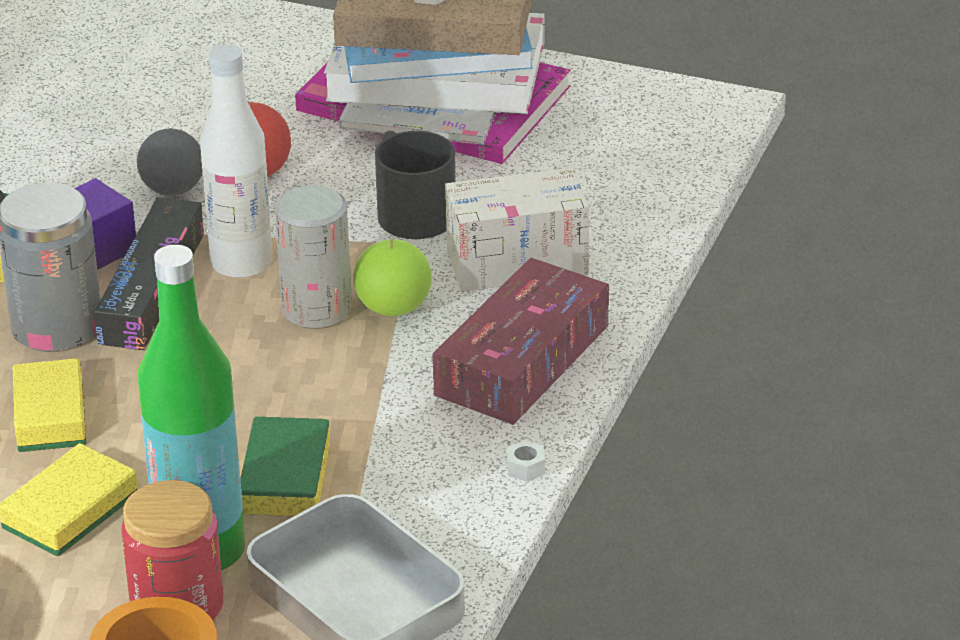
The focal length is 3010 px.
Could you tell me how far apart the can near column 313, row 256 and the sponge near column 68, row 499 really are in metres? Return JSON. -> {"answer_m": 0.34}
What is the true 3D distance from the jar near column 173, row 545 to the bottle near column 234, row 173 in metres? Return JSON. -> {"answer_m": 0.50}
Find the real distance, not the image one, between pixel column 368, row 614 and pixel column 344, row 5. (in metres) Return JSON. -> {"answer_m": 0.79}
